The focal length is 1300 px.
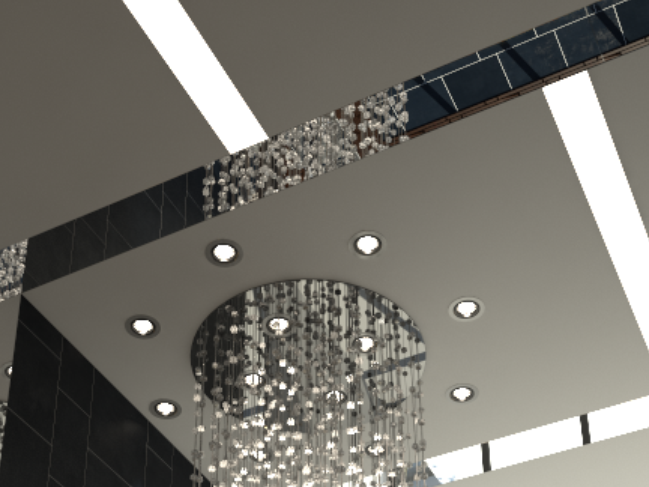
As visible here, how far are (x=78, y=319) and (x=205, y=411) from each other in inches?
39.7

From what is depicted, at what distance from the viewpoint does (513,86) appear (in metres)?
6.07

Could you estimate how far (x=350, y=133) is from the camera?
6.24m

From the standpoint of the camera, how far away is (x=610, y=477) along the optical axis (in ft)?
26.9

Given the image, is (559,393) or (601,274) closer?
(601,274)

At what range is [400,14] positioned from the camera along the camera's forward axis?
5.81 meters

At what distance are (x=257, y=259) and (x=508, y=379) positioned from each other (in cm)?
169

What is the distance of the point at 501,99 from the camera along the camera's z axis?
20.1 ft

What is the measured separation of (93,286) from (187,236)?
615mm

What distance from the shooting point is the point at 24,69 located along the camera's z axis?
19.6ft

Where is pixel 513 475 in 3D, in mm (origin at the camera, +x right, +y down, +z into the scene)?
(1198, 1416, 8183)

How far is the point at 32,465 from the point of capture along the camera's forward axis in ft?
21.1

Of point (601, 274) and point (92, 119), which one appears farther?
point (601, 274)

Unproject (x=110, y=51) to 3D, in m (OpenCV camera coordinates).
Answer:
(-0.90, -0.76, 5.91)

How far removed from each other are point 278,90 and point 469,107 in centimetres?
84

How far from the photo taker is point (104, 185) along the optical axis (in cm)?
643

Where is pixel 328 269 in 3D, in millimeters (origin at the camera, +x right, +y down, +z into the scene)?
(19, 135, 6851)

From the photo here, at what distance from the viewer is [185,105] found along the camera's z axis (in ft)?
20.1

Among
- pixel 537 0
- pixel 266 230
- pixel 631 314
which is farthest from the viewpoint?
pixel 631 314

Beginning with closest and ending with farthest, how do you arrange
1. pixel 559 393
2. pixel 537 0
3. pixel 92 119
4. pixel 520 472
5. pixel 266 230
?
pixel 537 0
pixel 92 119
pixel 266 230
pixel 559 393
pixel 520 472

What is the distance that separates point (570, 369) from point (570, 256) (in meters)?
0.89

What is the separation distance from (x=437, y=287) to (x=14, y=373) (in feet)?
7.25

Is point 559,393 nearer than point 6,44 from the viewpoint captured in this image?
No
